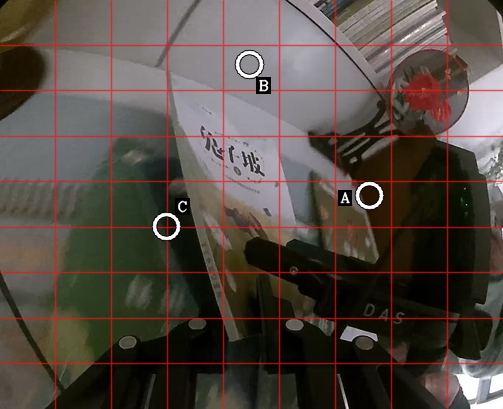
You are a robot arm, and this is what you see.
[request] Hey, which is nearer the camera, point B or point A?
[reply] Point B
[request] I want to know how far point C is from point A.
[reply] Roughly 496 mm
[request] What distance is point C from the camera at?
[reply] Roughly 166 mm
